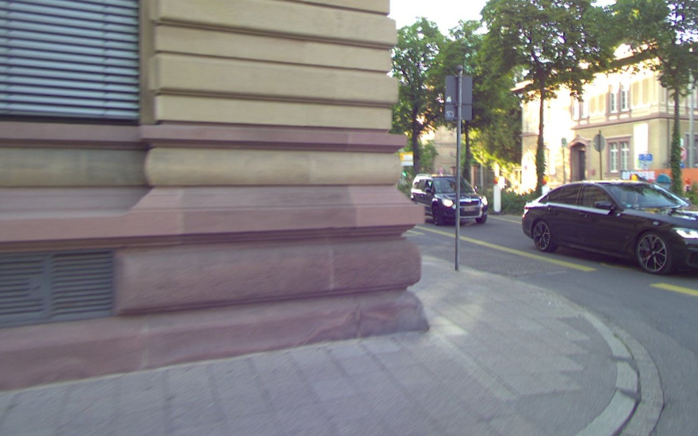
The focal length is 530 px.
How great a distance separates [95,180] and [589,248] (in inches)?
325

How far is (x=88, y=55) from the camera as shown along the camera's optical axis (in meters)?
4.52

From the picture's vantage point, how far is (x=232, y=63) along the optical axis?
4424mm

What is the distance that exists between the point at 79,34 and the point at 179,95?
39.5 inches

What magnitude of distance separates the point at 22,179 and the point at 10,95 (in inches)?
28.2

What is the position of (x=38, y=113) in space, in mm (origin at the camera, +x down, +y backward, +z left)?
(-827, -4493, 2519)

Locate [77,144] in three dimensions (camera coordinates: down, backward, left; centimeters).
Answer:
(-58, -443, 217)

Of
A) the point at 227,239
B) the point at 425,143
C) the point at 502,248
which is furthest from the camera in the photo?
the point at 425,143

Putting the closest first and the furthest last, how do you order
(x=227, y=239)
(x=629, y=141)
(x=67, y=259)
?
(x=67, y=259) → (x=227, y=239) → (x=629, y=141)

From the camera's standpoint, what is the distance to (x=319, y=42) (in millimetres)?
4729

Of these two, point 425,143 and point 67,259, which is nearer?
point 67,259

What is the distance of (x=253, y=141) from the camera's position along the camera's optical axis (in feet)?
14.9

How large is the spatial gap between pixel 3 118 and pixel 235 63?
175cm

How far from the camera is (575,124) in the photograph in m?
41.5

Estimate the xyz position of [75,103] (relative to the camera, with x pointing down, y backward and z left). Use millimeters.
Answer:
(-914, -4507, 2242)

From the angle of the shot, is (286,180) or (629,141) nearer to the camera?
(286,180)

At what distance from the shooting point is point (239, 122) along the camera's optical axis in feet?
15.0

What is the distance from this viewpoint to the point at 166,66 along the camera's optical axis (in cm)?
426

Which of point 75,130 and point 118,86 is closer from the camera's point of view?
point 75,130

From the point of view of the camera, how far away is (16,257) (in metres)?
3.98

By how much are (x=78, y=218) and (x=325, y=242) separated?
1.87 metres

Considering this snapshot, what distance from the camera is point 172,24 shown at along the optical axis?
14.1 feet

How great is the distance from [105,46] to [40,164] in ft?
3.55
